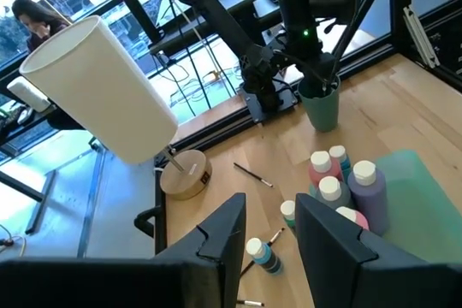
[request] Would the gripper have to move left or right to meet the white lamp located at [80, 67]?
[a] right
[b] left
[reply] b
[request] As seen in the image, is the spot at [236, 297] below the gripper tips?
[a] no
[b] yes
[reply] b
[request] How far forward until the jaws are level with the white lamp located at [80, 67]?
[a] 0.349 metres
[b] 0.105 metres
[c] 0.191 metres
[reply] a
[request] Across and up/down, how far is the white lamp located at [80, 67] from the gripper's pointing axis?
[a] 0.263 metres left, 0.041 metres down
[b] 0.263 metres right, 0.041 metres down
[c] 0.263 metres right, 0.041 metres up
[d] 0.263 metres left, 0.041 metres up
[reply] d
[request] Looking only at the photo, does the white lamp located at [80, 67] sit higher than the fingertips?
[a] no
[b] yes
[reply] b
